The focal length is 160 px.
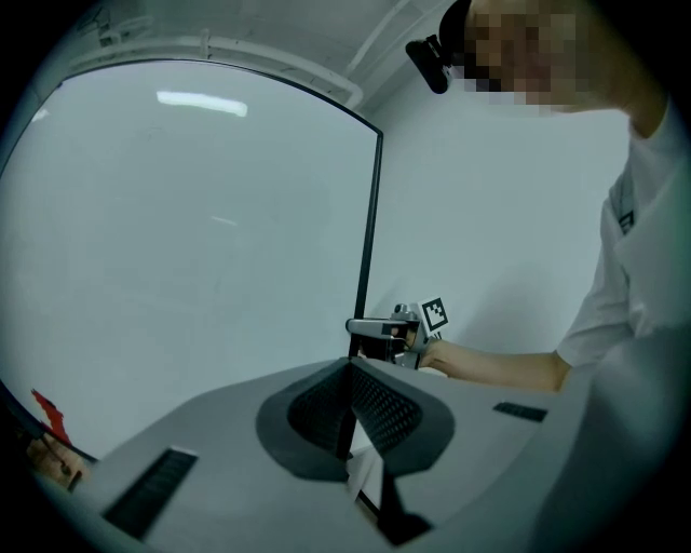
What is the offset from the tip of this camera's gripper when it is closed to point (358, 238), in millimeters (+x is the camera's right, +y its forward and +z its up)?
(11, 133, 111)

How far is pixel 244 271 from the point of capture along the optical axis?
0.173 m

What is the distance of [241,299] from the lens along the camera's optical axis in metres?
0.170

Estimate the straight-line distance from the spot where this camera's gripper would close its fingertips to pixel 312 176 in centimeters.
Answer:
23.0

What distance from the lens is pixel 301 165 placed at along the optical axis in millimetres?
205

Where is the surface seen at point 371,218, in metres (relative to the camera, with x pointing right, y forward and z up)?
(0.041, 0.255, 0.094)

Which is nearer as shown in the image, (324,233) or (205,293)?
(205,293)

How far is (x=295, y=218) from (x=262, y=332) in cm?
14.8

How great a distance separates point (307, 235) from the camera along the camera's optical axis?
20.8 cm

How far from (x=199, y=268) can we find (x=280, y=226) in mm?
111

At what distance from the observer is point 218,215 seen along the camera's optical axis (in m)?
0.159

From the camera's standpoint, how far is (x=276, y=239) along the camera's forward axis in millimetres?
190

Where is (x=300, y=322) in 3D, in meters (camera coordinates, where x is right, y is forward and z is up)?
(-0.060, 0.203, -0.060)

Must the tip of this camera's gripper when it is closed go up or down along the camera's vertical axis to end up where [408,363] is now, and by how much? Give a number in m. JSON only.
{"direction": "down", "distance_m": 0.091}

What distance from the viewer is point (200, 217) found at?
0.498 ft

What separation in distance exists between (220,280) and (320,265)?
125 mm

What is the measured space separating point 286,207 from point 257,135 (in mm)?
131

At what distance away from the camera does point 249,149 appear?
17.4cm

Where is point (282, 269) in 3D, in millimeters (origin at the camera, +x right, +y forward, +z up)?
(-79, 192, 8)

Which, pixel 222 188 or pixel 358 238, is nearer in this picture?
pixel 222 188

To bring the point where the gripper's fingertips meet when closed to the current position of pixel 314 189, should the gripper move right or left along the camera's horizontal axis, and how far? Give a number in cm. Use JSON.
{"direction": "left", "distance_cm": 5.3}

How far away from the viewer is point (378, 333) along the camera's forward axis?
0.244 metres

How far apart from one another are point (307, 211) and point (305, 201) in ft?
0.047

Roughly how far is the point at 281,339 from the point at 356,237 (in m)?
0.176
